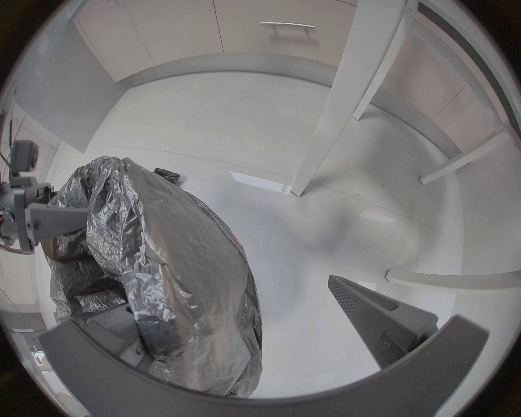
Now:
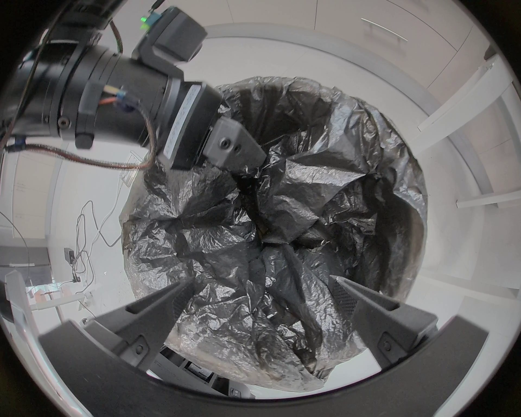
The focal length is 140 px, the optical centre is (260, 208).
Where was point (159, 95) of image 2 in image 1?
moved
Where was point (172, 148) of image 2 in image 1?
moved
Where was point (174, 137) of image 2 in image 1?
moved
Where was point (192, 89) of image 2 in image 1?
moved
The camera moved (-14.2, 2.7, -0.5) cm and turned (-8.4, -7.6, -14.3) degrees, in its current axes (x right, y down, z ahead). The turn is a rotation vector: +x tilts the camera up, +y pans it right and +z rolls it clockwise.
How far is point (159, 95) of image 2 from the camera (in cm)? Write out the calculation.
Same point in image 1: it moved, so can't triangulate
Depth ≈ 5.4 cm
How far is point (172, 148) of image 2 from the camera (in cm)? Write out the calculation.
Same point in image 1: it moved, so can't triangulate
Depth ≈ 6.3 cm
